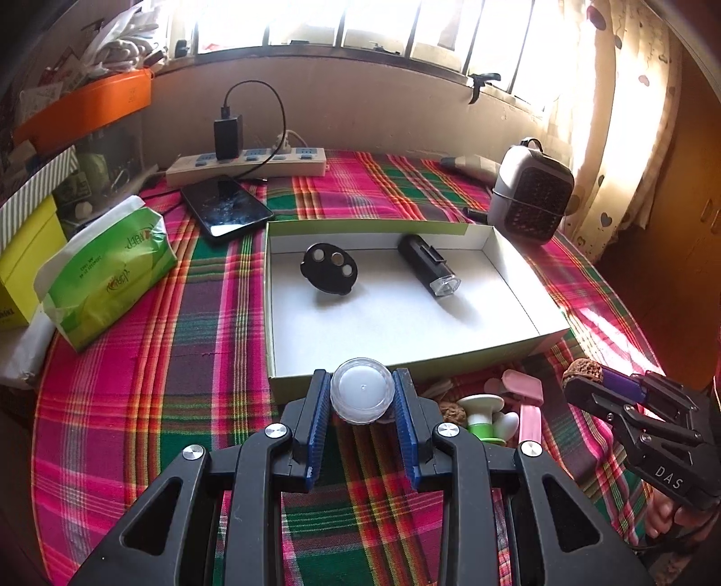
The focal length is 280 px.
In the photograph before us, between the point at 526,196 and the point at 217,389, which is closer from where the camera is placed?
the point at 217,389

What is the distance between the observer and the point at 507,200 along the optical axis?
11.79 inches

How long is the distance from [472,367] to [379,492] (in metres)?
0.106

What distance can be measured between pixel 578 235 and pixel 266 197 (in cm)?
99.2

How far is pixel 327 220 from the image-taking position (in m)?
0.236

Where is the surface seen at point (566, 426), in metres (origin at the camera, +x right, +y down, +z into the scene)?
(0.171, 0.099, 0.168)

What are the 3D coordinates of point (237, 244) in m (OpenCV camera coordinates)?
(-0.122, -0.062, 0.252)

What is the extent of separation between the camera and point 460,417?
14.3cm

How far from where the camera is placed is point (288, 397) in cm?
15.2

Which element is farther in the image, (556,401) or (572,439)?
(556,401)

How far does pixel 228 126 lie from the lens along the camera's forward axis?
12.05 inches

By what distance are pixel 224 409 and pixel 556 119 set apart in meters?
0.734

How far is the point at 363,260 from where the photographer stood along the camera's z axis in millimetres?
256

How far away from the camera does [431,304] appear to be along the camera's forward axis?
0.766 ft

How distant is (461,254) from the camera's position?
291 millimetres

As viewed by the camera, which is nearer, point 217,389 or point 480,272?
point 217,389

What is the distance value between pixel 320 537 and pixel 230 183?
1.276ft
